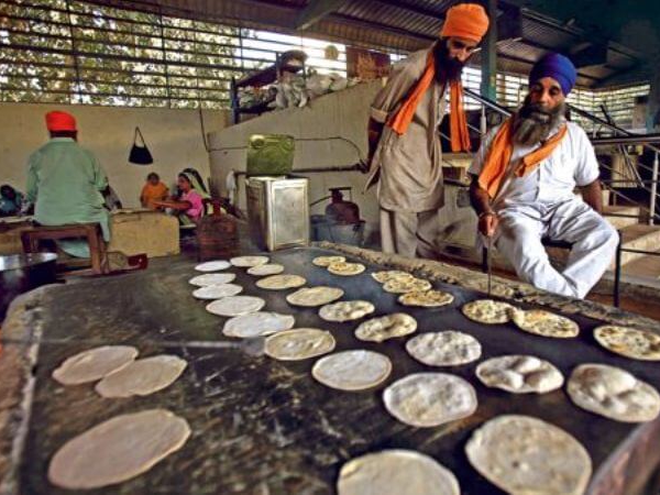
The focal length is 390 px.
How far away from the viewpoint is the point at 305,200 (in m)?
3.30

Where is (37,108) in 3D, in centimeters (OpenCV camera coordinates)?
(-538, -259, 772)

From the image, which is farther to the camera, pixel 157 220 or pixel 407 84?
pixel 157 220

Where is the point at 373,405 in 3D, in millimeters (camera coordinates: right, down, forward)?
(110, 389, 951)

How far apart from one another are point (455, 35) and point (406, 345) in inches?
82.5

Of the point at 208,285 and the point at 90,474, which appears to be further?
the point at 208,285

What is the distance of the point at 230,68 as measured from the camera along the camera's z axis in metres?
9.33

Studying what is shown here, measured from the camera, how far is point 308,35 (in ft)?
30.4

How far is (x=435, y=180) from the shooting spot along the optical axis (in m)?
2.89

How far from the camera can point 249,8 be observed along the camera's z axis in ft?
27.3

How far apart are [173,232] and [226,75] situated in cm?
546

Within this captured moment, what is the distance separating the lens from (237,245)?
3916mm

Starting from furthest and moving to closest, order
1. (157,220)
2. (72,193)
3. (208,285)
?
(157,220)
(72,193)
(208,285)

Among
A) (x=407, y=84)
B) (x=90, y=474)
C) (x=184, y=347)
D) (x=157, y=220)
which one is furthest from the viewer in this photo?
(x=157, y=220)

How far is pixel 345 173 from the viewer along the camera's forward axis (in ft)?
15.3

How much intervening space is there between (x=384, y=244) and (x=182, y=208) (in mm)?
4400

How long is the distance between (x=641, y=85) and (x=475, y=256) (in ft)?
49.5

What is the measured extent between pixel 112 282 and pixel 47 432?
1.21m

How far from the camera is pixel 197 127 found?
902 centimetres

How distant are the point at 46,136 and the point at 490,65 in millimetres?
8496

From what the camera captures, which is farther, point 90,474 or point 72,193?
point 72,193

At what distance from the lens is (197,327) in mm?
1463

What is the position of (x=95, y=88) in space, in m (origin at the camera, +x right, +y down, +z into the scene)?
(-4.68, -3.20, 8.26)
